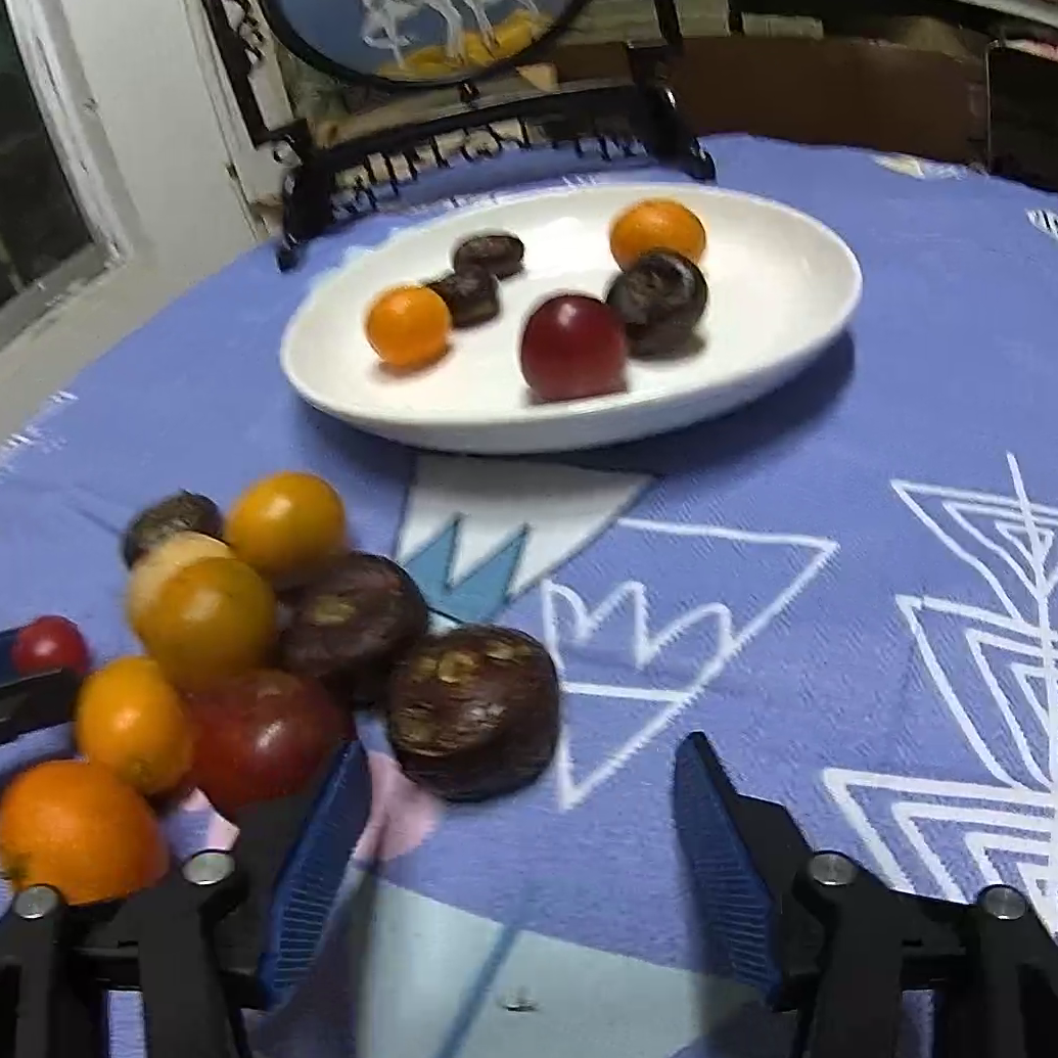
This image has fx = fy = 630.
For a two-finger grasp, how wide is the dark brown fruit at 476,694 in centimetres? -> 3.7 centimeters.
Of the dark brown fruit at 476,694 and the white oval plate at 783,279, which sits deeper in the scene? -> The white oval plate.
